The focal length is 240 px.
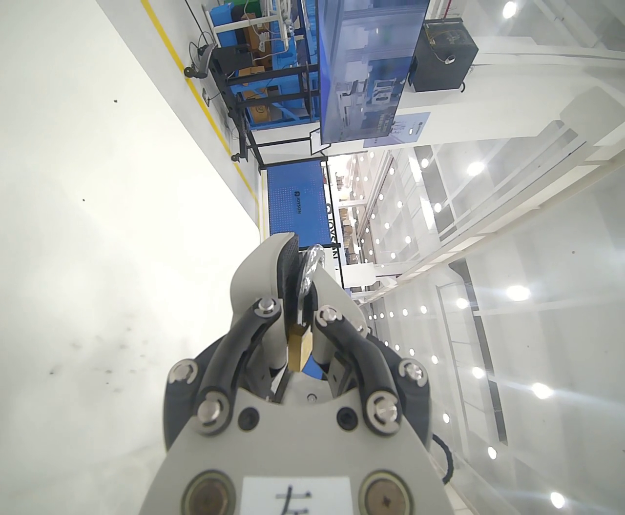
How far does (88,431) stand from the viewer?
0.174 metres

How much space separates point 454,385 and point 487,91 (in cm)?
700.6

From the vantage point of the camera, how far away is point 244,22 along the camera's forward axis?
2148 millimetres

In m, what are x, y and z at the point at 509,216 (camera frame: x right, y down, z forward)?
(4.550, -0.909, 4.939)

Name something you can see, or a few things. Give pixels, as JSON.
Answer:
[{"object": "brass padlock", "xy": [298, 346]}]

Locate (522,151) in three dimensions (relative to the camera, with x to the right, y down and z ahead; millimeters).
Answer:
(4584, -2214, 4573)

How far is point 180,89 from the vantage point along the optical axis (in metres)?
1.576

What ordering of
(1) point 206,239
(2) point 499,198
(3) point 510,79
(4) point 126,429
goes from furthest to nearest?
(2) point 499,198 > (3) point 510,79 > (1) point 206,239 > (4) point 126,429

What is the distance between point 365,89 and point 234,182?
1549 mm

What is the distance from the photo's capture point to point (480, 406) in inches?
223.79

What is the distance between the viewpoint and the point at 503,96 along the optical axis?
8.782 ft

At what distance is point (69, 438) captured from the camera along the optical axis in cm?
15.8

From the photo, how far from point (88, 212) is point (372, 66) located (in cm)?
237.5

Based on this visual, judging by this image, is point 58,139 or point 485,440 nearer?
point 58,139

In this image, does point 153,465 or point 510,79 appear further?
point 510,79

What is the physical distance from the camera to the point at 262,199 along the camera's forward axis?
3.504 meters

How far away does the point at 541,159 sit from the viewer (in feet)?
14.108

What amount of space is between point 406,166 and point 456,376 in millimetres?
6179
